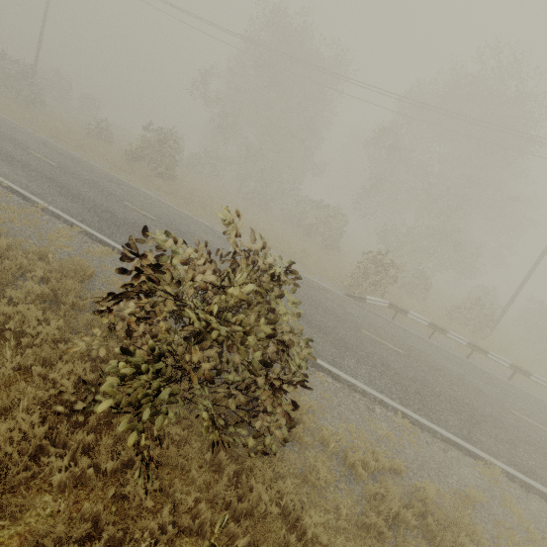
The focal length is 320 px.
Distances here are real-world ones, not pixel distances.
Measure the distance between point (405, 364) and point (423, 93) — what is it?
83.7 feet

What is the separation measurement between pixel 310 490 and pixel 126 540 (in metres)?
3.03

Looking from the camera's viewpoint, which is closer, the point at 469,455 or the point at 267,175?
the point at 469,455

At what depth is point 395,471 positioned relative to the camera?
6.62 meters

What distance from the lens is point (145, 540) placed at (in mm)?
3800

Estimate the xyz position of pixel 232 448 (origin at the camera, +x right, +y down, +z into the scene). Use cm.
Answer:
(-72, 312, 568)

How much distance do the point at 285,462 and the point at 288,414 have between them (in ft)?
7.61

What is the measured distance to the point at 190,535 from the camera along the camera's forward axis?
428 cm

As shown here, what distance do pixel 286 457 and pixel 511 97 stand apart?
26.7m

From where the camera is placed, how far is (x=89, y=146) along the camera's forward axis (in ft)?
73.6

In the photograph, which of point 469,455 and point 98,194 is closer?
point 469,455

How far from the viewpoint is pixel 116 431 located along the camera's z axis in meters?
4.89

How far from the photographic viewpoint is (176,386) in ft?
18.9

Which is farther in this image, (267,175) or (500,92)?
(267,175)

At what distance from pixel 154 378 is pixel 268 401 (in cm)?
148

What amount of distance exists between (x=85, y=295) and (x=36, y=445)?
4.06m

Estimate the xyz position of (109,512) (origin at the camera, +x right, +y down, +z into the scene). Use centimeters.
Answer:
(-212, 310, 417)

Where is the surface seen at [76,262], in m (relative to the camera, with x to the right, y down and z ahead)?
(-4.67, -0.26, 7.61)

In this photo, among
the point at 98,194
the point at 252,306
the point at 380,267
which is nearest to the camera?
the point at 252,306

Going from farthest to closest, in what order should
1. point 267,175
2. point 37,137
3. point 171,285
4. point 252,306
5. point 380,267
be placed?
point 267,175 → point 37,137 → point 380,267 → point 252,306 → point 171,285

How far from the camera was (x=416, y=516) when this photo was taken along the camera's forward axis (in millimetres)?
5672

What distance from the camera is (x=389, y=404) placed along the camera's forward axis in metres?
8.58
